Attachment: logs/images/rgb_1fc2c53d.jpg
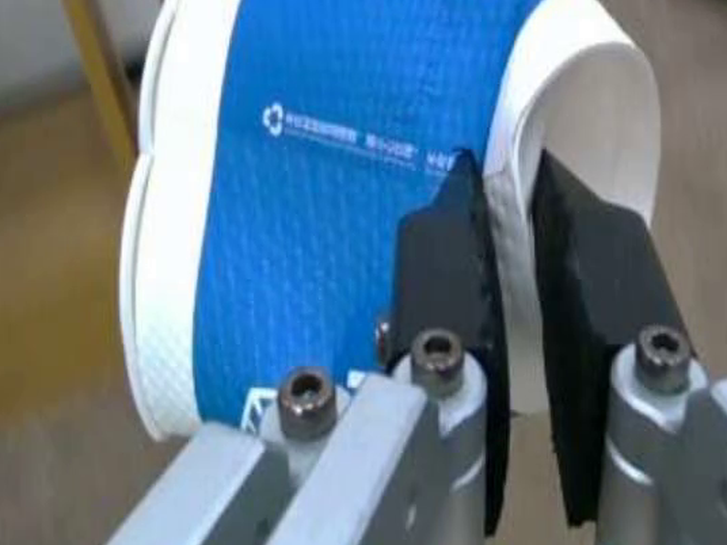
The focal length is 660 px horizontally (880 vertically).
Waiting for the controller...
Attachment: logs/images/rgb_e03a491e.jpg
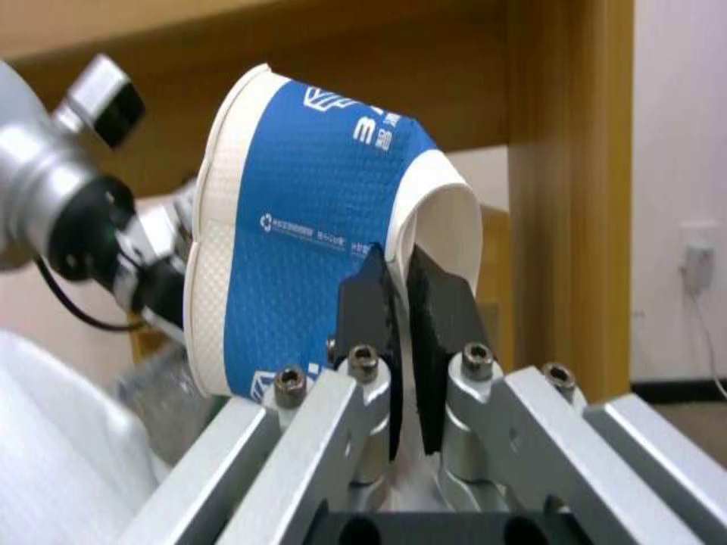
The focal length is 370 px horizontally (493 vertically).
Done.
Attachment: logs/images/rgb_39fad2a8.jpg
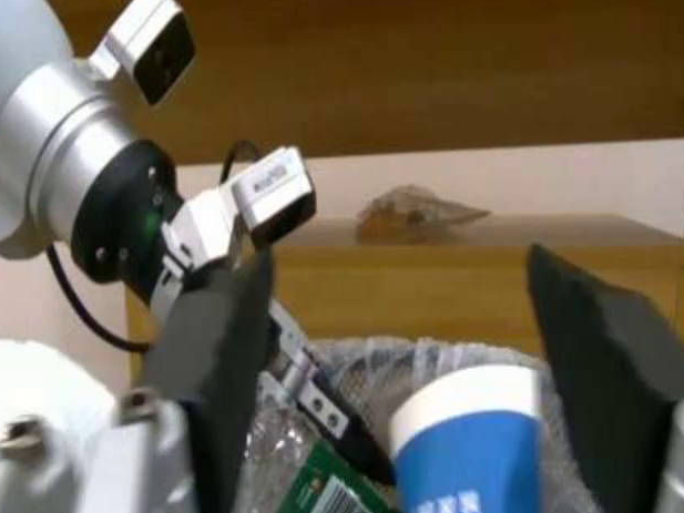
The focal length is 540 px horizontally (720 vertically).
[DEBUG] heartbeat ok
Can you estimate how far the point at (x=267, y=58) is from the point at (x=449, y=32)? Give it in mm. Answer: About 258 millimetres
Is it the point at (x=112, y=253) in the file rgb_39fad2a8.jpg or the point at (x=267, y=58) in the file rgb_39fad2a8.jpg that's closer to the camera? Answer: The point at (x=112, y=253) in the file rgb_39fad2a8.jpg
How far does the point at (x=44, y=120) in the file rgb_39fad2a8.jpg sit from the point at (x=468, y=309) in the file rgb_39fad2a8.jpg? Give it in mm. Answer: About 367 millimetres
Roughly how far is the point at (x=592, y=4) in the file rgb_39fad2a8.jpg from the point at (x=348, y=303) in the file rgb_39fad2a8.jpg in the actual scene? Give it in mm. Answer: About 421 millimetres
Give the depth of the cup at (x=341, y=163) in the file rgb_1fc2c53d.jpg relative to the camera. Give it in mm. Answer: About 138 millimetres
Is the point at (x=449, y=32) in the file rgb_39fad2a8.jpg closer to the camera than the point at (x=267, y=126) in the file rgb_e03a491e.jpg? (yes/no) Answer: No
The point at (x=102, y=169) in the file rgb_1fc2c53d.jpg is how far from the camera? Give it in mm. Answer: About 802 millimetres
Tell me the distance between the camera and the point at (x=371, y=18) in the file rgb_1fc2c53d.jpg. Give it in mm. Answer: About 137 millimetres
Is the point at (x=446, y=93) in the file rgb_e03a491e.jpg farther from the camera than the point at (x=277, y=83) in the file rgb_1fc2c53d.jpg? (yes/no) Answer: Yes
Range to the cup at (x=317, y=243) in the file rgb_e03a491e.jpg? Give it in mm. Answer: About 143 millimetres
